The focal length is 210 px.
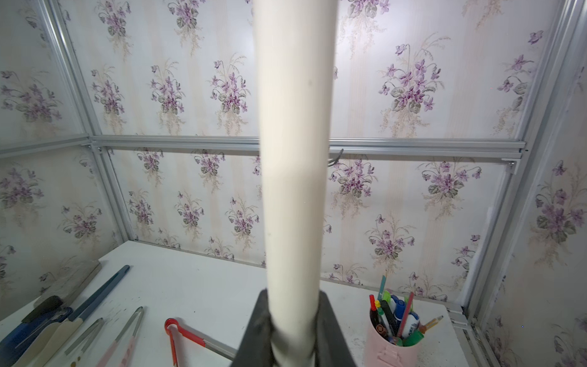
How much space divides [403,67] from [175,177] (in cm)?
73.8

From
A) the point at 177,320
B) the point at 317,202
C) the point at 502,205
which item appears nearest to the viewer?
the point at 317,202

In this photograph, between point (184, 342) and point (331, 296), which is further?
point (331, 296)

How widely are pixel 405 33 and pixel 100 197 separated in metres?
1.07

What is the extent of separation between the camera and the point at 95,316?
557 mm

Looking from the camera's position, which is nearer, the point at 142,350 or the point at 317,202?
the point at 317,202

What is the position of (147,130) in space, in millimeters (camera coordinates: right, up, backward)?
(-483, 164, -702)

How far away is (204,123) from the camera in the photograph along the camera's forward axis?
65.0 centimetres

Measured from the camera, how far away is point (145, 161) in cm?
74.0

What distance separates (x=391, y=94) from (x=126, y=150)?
854 millimetres

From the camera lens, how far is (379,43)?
1.534 ft

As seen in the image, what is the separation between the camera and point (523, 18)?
0.38m

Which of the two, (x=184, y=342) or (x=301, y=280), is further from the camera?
(x=184, y=342)

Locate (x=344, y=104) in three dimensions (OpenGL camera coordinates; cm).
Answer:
(12.9, 18.4, -52.9)

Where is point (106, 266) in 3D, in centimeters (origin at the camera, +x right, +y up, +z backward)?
(-63.6, -26.2, -72.0)

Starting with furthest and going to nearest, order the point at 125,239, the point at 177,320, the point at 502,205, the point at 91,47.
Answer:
the point at 125,239
the point at 91,47
the point at 177,320
the point at 502,205

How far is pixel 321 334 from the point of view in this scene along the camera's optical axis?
2.78 inches

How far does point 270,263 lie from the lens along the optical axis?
0.232 ft

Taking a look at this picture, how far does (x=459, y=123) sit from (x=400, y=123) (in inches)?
4.67

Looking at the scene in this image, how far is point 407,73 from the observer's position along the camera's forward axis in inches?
18.45

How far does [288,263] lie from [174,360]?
1.804ft

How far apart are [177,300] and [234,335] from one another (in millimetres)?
206

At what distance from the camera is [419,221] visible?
55.9 centimetres
